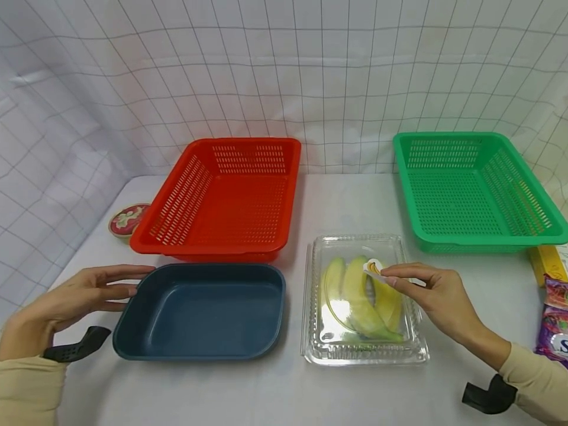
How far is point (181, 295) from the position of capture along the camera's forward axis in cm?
51.3

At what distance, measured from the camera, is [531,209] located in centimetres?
47.5

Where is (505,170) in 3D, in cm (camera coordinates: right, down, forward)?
(49.5, -10.6, 56.5)

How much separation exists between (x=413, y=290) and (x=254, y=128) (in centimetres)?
51.9

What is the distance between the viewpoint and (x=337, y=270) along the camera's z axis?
0.494 meters

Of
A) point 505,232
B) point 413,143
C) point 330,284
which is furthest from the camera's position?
point 413,143

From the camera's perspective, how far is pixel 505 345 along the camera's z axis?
0.281 meters

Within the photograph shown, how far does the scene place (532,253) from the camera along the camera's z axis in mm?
480

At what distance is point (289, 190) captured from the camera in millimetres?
562

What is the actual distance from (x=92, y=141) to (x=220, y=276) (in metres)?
0.465

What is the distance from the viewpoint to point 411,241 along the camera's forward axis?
0.558 meters

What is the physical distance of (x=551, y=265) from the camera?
436mm

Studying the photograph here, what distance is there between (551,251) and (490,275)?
122 mm

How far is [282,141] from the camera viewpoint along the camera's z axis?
675 millimetres

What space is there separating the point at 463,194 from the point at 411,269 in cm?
38.7

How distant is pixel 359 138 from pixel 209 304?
0.500m

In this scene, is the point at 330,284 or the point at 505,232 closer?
the point at 330,284

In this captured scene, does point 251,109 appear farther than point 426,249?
Yes

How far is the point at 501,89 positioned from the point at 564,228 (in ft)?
1.086

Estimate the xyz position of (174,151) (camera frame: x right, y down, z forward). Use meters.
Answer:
(-0.261, -0.165, 0.745)

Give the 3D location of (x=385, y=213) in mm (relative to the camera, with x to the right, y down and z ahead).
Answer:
(227, 0, 609)

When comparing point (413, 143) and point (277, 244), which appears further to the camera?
point (413, 143)

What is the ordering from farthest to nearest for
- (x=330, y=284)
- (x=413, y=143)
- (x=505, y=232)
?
(x=413, y=143) → (x=505, y=232) → (x=330, y=284)
